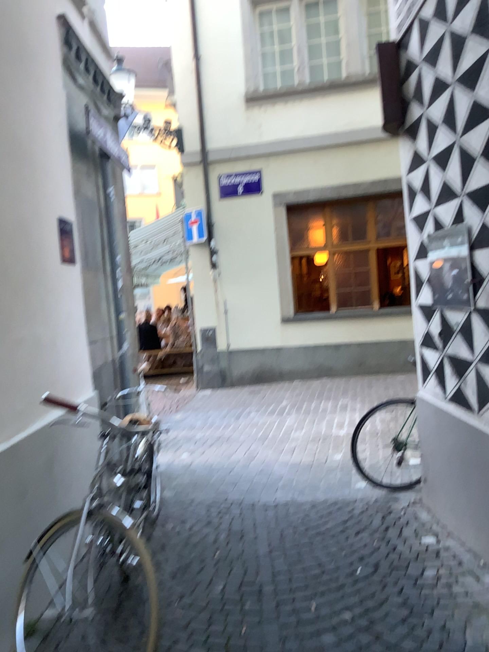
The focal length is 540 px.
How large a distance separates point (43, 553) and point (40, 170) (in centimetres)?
196

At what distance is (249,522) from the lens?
3480mm

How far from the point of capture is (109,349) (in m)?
4.21

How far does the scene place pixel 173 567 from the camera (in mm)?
2873

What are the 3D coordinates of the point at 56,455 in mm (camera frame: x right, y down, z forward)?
(-970, 710, 2805)

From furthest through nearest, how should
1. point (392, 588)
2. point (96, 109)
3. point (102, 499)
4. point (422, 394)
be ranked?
point (96, 109) → point (422, 394) → point (392, 588) → point (102, 499)

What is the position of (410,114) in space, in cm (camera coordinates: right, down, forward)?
(97, -119, 314)

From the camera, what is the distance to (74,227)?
356 cm

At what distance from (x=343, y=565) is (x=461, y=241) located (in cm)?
173

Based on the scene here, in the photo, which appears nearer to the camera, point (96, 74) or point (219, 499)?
point (219, 499)

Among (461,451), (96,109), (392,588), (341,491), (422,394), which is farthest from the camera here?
(96,109)

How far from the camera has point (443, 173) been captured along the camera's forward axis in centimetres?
272

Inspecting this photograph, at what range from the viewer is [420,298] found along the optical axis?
314 cm

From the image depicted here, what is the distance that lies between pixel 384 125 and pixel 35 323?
2.32m

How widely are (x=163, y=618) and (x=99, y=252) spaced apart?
8.70 feet

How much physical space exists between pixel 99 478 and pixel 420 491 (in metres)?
2.51

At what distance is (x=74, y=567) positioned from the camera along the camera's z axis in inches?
74.1

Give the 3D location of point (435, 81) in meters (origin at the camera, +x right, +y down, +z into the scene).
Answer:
(0.97, -1.19, 2.72)

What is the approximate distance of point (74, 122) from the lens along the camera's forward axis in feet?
12.3

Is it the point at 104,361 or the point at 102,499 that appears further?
the point at 104,361

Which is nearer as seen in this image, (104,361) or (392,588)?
(392,588)

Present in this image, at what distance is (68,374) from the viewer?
128 inches

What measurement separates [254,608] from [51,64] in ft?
10.5
